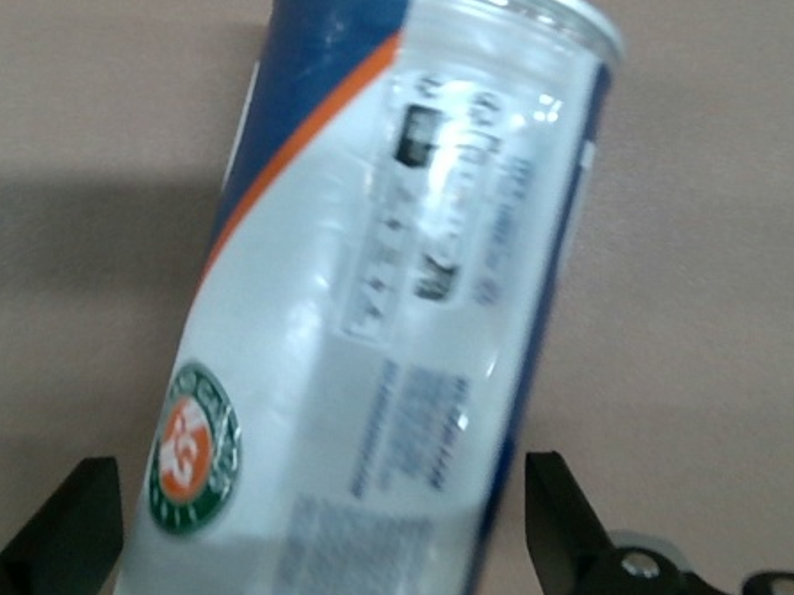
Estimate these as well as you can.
Need the vertical delta between the gripper's pointing axis and the tennis can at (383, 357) in tool coordinates. Answer in a sentence. -> According to the wrist camera, the tennis can sits relative to the claw's center line at 1.6 inches up.
Does reaching the tennis can mean moving the hand left or right? Tell me briefly. -> The tennis can is positioned to the gripper's right.
